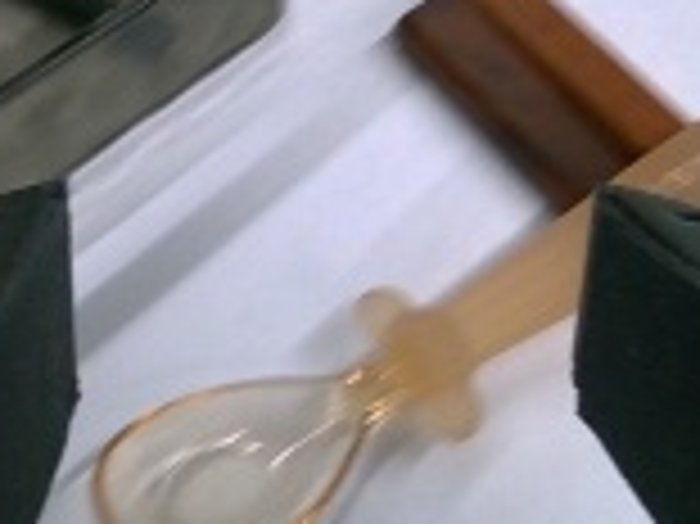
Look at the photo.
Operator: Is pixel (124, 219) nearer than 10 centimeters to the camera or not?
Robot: no
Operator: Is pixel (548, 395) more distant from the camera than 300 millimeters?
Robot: no
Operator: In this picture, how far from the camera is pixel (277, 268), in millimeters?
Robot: 177
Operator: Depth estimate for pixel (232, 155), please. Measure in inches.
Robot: 7.4
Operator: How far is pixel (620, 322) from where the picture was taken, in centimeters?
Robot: 9.5
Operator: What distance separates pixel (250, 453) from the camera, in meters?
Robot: 0.158
